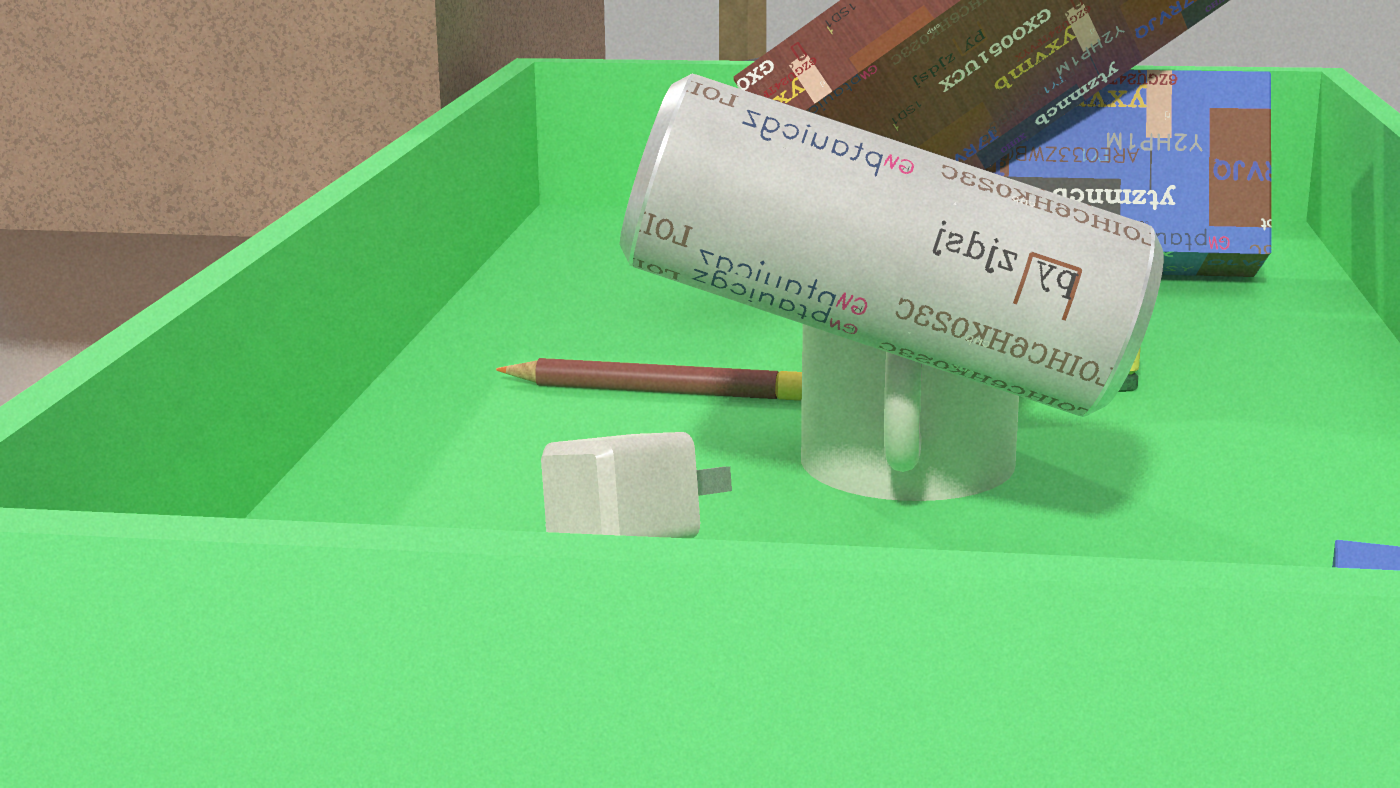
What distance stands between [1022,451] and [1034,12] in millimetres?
204

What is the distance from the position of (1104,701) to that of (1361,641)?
0.046 m

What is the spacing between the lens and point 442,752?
0.355 meters

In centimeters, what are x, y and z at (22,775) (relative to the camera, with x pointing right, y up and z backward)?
(-13.7, -7.7, -37.0)

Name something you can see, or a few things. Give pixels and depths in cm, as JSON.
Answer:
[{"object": "can", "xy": [892, 246], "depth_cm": 45.6}]

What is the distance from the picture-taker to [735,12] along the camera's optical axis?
158.79 inches

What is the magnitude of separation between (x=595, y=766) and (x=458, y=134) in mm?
462

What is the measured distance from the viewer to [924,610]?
0.332m

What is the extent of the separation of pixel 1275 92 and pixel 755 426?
387mm

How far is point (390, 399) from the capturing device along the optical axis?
645 millimetres

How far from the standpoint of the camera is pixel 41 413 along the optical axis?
417mm

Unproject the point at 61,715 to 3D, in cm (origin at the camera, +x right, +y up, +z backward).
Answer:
(-12.7, -6.4, -36.4)

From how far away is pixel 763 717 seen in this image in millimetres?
343

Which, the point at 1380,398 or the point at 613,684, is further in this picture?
the point at 1380,398

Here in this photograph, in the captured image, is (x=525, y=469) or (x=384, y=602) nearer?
(x=384, y=602)

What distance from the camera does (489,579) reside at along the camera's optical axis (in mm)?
342

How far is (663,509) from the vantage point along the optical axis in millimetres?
437

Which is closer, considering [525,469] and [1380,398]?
[525,469]
